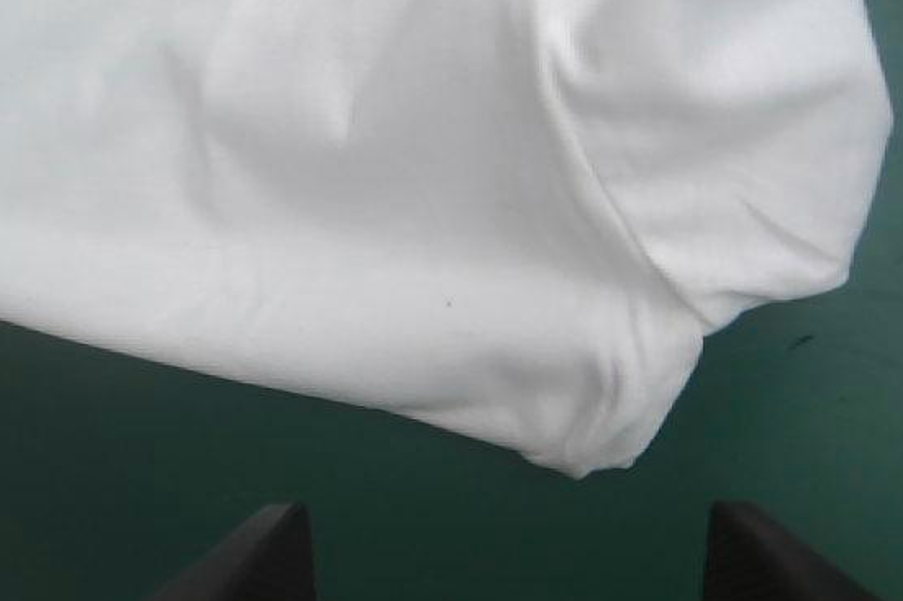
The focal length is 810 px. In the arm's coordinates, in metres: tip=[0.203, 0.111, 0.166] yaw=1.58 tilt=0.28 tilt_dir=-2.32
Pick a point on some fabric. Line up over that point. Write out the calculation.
Fabric: at (479, 215)
Where the gripper would land: (566, 427)
Gap right in the image ≈ -0.024 m
Gap up in the image ≈ 0.050 m
Image right, in the arm's axes = (cos(yaw), sin(yaw)) = (cos(1.58), sin(1.58)) = (-0.009, 1.000)
Image up, in the arm's axes = (-sin(yaw), cos(yaw)) = (-1.000, -0.009)
Move = gap right · image right + gap up · image up = -0.024 · (-0.009, 1.000) + 0.050 · (-1.000, -0.009) = (-0.050, -0.024) m
Target = tip + move = (0.203, 0.111) + (-0.050, -0.024) = (0.153, 0.087) m
Length of the move = √((-0.050)² + (-0.024)²) = 0.055 m
Lined up before moving (within 0.02 m)? 0.055 ≥ 0.02, so no
